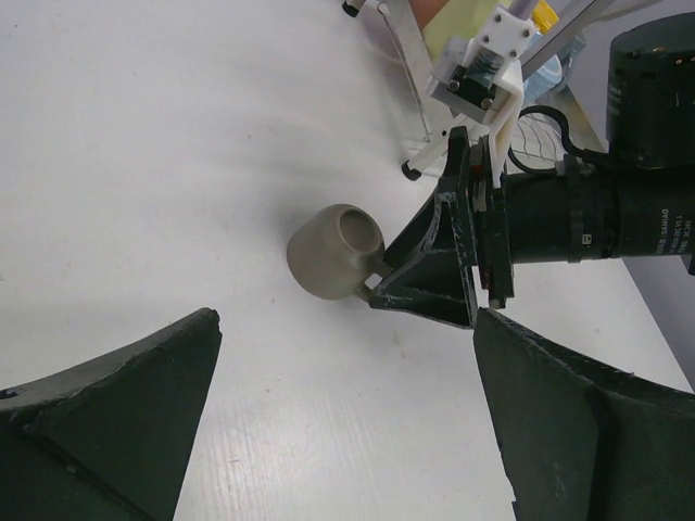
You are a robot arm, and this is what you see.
Q1. Robot self-check: advance 7in in gripper direction; still short of the taupe cup?
A: No
B: Yes
A1. A: No

Q2. Determine the left-right offset of the taupe cup from the fingertips.
A2. 0.4in left.

